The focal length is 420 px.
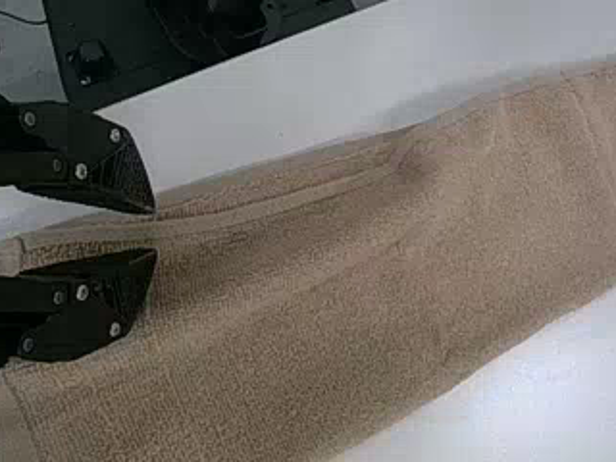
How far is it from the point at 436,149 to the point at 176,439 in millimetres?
229

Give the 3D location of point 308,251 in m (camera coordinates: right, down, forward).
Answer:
(0.000, 0.012, 0.242)

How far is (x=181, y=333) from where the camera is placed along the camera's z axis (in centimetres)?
21.8

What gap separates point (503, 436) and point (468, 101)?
0.235 metres

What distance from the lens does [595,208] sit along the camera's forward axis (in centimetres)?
31.7

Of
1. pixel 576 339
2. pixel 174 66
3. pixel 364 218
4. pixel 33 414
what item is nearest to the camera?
pixel 33 414

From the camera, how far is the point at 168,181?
22.9 cm

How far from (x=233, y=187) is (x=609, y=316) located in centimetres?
31.1

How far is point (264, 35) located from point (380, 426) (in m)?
0.710

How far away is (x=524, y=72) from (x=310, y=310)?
0.265 metres

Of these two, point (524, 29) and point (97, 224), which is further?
point (524, 29)

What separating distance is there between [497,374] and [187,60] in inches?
26.50

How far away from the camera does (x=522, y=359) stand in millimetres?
299

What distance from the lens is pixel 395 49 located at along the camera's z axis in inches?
11.67

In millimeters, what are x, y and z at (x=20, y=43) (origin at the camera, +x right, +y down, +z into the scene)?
(-700, -456, 985)

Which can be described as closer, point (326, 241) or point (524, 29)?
point (326, 241)

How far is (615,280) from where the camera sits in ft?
1.010

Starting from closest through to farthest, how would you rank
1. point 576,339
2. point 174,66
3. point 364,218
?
point 364,218 < point 576,339 < point 174,66

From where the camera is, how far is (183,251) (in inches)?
9.04

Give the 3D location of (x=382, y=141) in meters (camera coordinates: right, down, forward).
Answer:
(0.048, -0.058, 0.274)

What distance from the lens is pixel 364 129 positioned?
0.906 feet

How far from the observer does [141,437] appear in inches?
8.12
